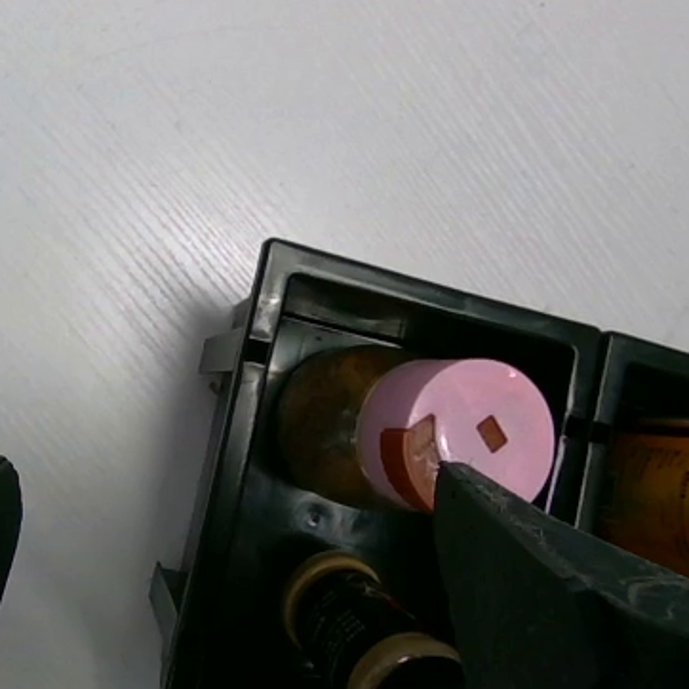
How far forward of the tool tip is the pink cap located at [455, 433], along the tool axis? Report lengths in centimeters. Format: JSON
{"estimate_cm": 4.0}
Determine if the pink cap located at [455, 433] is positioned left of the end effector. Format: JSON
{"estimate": false}
